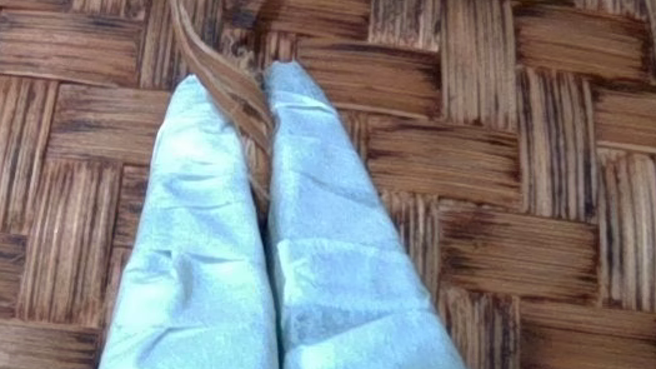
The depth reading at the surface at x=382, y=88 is 15 cm.
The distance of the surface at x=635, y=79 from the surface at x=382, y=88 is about 5 cm.
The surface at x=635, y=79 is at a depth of 15 cm.
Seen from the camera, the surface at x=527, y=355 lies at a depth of 14 cm.
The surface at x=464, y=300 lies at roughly 14 cm from the camera.
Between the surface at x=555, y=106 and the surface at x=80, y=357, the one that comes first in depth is the surface at x=80, y=357.
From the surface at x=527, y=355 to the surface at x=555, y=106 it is 4 cm.
